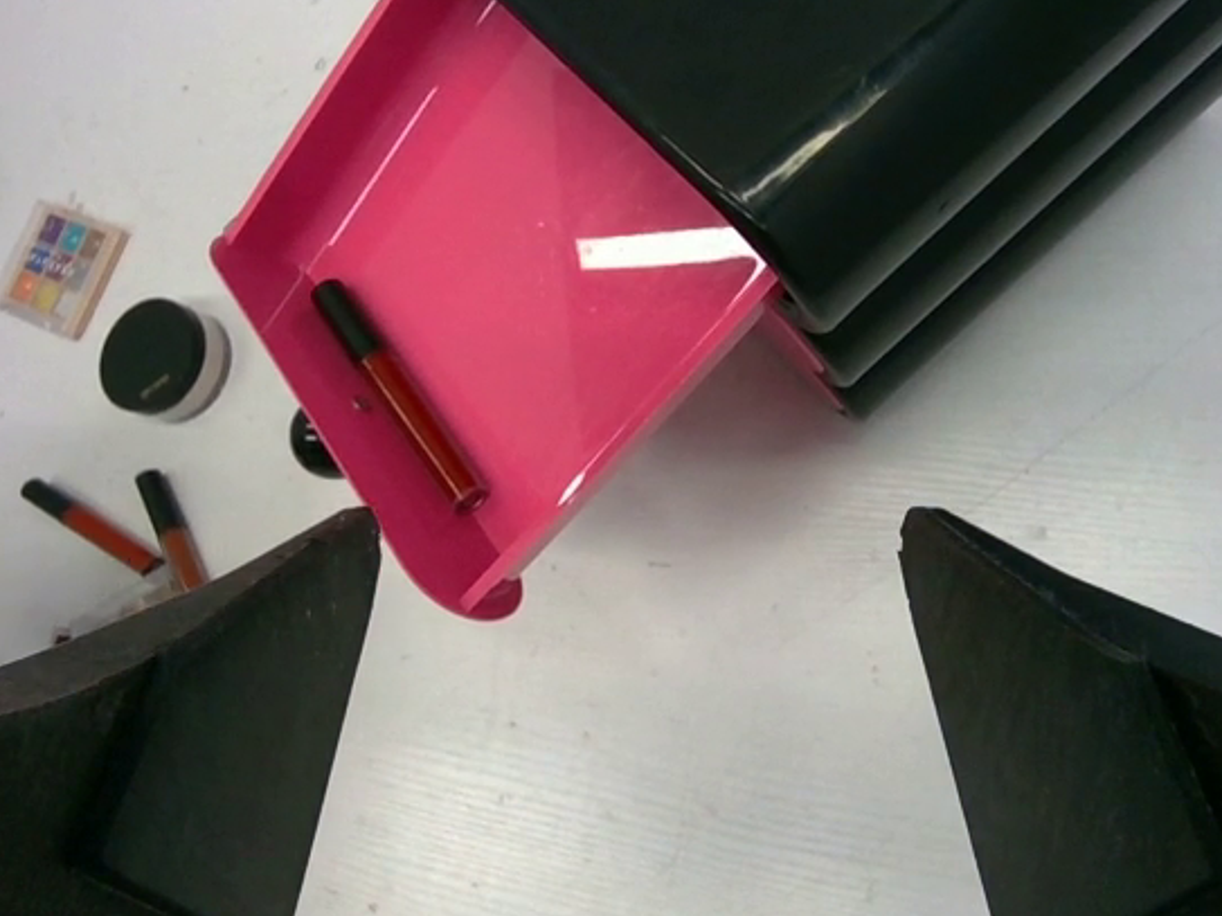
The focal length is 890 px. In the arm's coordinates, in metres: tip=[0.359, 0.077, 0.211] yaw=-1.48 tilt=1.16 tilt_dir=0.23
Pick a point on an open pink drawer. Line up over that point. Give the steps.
Open pink drawer: at (556, 165)
Where the gripper would land: (813, 607)
Gap right in the image ≈ -0.057 m
Gap up in the image ≈ 0.136 m
Image right, in the arm's axes = (cos(yaw), sin(yaw)) = (cos(-1.48), sin(-1.48)) = (0.091, -0.996)
Image up, in the arm's axes = (-sin(yaw), cos(yaw)) = (0.996, 0.091)
Move = gap right * image right + gap up * image up = -0.057 * (0.091, -0.996) + 0.136 * (0.996, 0.091) = (0.130, 0.069) m
Goal = tip + move = (0.359, 0.077) + (0.130, 0.069) = (0.489, 0.146) m
Distance to move = sqrt(0.130^2 + 0.069^2) = 0.147 m
Lined up to begin with (within 0.02 m)? 0.147 >= 0.02, so no
